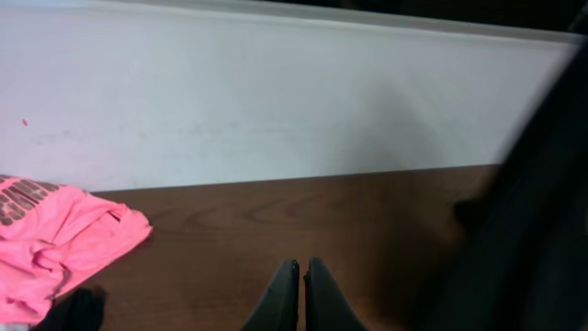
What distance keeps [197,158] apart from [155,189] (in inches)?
4.62

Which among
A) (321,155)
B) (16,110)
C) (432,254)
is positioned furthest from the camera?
(321,155)

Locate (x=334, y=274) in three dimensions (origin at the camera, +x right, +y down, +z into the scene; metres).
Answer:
(0.071, 0.201, 0.552)

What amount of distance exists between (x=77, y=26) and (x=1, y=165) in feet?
1.00

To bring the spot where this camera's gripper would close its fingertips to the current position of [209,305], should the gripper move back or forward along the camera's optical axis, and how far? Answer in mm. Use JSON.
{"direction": "forward", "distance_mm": 379}

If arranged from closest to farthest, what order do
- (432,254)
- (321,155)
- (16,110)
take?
(16,110)
(432,254)
(321,155)

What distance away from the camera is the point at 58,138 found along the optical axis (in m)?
0.53

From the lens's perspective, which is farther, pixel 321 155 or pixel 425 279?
pixel 321 155

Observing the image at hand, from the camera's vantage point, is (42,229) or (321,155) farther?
(321,155)

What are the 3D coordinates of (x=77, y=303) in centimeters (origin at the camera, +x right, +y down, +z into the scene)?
(-29.4, 18.5, 39.7)

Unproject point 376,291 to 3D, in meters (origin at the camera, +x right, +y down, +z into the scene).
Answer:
(0.144, 0.226, 0.538)

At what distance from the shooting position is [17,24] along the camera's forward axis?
41.8 centimetres

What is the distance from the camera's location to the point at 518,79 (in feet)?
2.43

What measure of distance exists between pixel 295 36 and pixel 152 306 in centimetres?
50.5

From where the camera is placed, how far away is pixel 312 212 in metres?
0.67

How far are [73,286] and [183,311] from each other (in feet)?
0.58

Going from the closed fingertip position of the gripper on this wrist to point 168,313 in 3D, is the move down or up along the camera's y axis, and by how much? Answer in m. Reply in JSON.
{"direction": "down", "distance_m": 0.192}

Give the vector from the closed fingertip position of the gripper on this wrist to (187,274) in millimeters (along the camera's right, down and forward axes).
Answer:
(-185, 152, 413)

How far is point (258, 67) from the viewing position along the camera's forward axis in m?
0.55

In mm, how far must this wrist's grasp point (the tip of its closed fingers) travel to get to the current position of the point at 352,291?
485

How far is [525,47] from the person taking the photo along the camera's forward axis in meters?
0.68

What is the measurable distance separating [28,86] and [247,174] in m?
0.41

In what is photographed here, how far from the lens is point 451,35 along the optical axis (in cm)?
61.2

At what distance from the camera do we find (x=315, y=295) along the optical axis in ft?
0.22

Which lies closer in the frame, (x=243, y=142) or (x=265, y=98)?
(x=265, y=98)

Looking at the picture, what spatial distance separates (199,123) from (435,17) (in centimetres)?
54.9

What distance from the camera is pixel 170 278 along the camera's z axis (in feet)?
1.64
